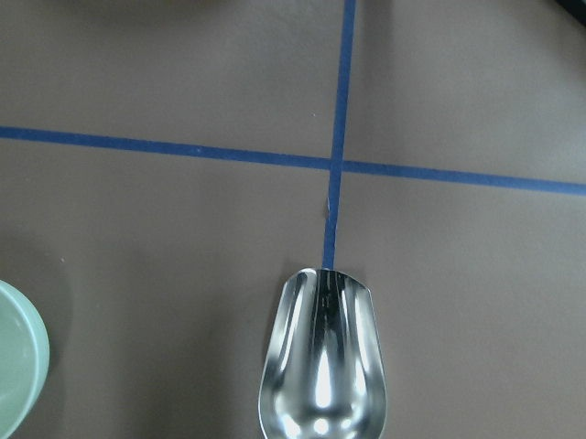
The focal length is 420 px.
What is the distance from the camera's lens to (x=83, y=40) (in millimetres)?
362

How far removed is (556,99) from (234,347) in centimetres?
35.8

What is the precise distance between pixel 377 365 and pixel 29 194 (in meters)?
0.318

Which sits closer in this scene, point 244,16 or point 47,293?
point 47,293

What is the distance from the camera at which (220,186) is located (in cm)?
36.0

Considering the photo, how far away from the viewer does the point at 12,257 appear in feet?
1.140

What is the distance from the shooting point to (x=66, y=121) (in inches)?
14.05

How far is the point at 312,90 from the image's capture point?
0.369m

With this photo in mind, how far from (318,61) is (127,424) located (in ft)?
1.129

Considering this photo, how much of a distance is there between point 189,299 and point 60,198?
136mm

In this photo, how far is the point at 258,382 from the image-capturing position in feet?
1.149

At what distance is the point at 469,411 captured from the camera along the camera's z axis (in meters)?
0.357

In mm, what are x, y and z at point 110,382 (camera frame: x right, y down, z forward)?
(-150, 135, 345)

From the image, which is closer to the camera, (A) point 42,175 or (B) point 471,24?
(A) point 42,175

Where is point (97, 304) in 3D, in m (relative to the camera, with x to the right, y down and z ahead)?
(-0.162, 0.071, 0.349)

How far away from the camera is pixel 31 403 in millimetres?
327

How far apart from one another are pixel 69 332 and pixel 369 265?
0.255 metres

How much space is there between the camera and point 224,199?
1.179 ft

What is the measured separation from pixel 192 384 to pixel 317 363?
0.347 ft

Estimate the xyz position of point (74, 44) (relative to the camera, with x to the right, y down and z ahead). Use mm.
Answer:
(-188, -149, 361)
